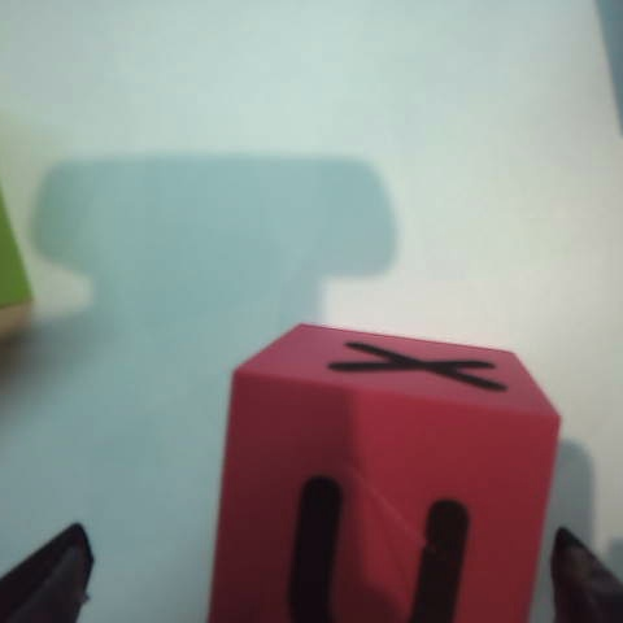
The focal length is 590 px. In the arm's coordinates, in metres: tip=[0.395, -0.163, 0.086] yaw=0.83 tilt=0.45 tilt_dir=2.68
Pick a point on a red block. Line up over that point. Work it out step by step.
Red block: at (382, 479)
Spot straight below the gripper: (316, 549)
Offset right in the picture ≈ 0.010 m
Offset up in the picture ≈ 0.012 m
Picture right, in the arm's axes = (cos(yaw), sin(yaw)) = (cos(0.83), sin(0.83)) = (0.675, 0.738)
Picture up, in the arm's axes = (-sin(yaw), cos(yaw)) = (-0.738, 0.675)
Move = offset right × picture right + offset up × picture up = 0.010 × (0.675, 0.738) + 0.012 × (-0.738, 0.675) = (-0.002, 0.015) m
New position = tip + move = (0.395, -0.163) + (-0.002, 0.015) = (0.393, -0.148) m
Distance to move = √((-0.002)² + 0.015²) = 0.015 m
Already lined up (within 0.02 m)? 0.015 < 0.02, so yes
